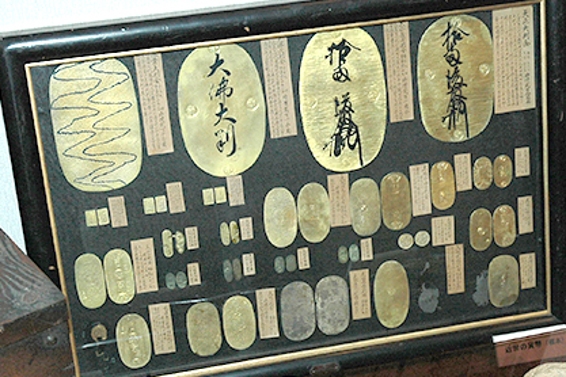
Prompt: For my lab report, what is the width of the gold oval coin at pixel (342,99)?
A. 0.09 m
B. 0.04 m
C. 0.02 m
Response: A

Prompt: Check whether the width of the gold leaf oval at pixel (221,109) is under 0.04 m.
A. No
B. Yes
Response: A

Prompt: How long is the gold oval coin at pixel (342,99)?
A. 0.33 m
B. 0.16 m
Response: B

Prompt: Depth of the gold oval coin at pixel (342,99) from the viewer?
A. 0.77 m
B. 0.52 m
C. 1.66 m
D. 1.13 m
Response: C

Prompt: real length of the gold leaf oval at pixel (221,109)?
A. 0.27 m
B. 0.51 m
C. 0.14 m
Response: C

